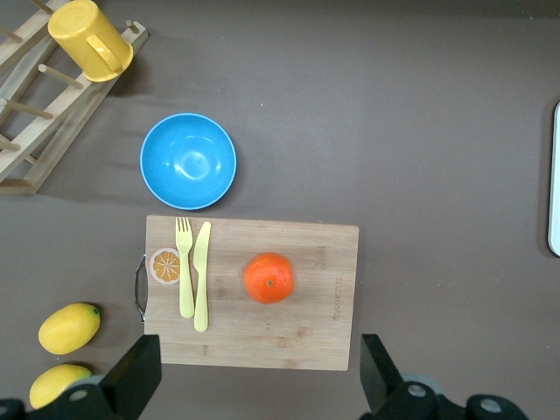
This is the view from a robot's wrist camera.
> which one closer to camera, the surface at (105, 401) or the surface at (205, 325)?
1) the surface at (105, 401)
2) the surface at (205, 325)
1
> What distance is there between the surface at (105, 401) and the surface at (501, 373)?
1) 0.67 m
2) 1.04 m
1
> How far does the surface at (216, 63) lie from the point of view of this shot?
1) 0.94 m
2) 0.51 m
2
> Which one is closer to the lens, the surface at (59, 107) or the surface at (256, 355), in this image?
1) the surface at (59, 107)
2) the surface at (256, 355)
1
> If I'm looking through this camera, how far away is the surface at (383, 78)?
1) 0.86 m
2) 1.41 m
3) 0.52 m
3
